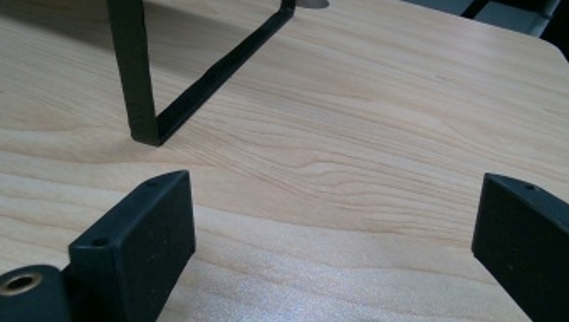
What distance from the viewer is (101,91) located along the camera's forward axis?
0.609ft

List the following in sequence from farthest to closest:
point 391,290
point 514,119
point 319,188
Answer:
point 514,119 → point 319,188 → point 391,290

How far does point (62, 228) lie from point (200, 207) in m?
0.045

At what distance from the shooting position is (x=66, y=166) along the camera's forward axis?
0.476ft

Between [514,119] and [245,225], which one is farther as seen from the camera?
[514,119]

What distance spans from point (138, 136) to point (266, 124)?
0.059 m

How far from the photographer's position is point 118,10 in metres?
0.126

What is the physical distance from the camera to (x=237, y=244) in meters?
0.129

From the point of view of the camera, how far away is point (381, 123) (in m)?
0.197

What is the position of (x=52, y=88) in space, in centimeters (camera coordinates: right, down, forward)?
(-11.2, -3.5, 18.2)

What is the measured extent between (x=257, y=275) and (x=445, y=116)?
15.3cm

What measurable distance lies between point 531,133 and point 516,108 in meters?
0.027

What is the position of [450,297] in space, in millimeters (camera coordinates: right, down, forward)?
(58, 47, 123)

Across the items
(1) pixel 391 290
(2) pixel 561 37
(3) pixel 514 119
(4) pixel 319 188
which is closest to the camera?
(1) pixel 391 290

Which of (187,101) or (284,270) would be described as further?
(187,101)

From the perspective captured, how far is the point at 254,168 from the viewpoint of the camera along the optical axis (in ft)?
0.518

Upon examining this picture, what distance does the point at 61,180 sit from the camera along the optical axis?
0.140 metres

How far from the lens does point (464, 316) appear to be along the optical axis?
11.8 cm

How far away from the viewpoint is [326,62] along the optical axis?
24.2cm

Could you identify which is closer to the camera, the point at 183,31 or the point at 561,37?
the point at 183,31

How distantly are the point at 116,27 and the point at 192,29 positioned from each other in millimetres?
125

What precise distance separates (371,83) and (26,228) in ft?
0.624

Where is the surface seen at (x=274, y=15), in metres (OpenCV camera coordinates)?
(-0.007, -0.113, 0.284)
